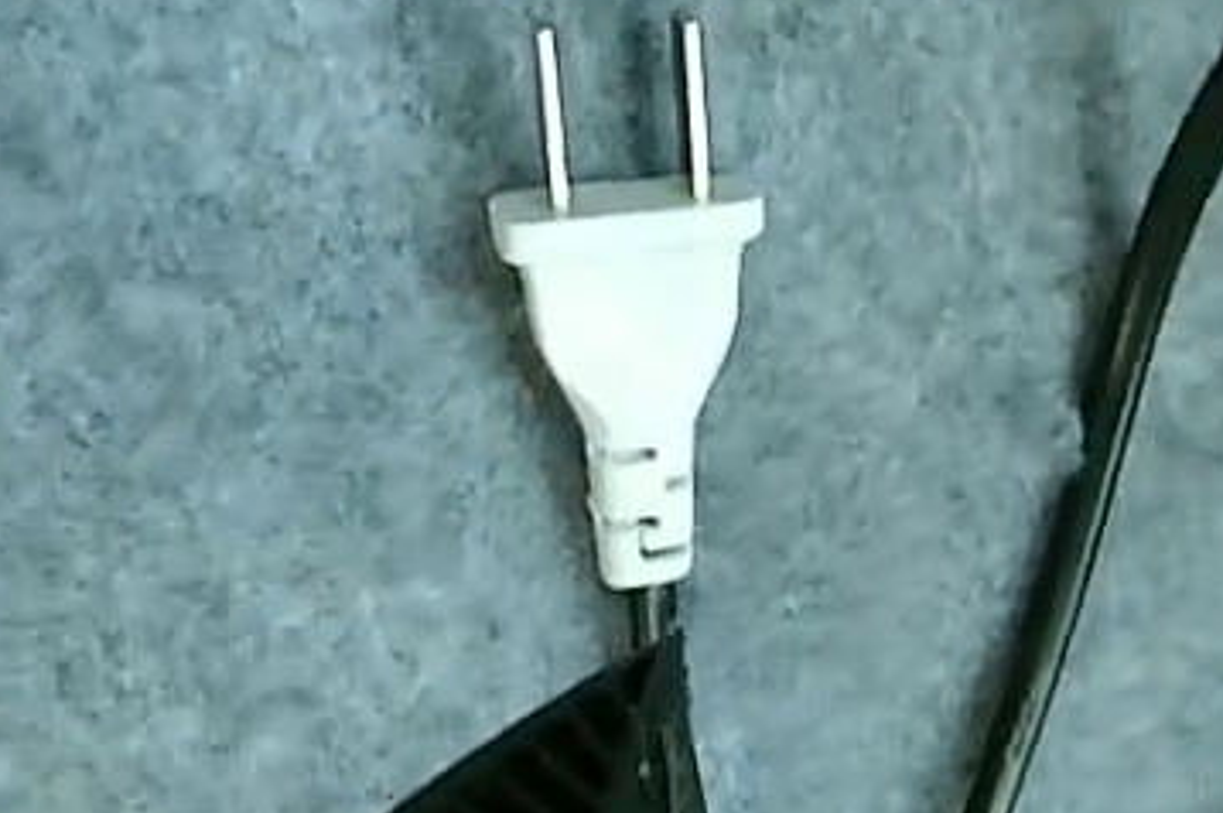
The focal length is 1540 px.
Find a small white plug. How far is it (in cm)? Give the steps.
Location: (626, 264)
Edges: (535, 328), (740, 262)
Apparent size = √((740 - 535)² + (328 - 262)²) = 215 px
True size ≈ 1.9 cm
Depth = focal length × true size / apparent size = 1540 × 1.9 / 215 = 13.6 cm
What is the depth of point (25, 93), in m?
0.138
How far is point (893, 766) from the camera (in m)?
0.168
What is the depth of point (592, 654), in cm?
16.1
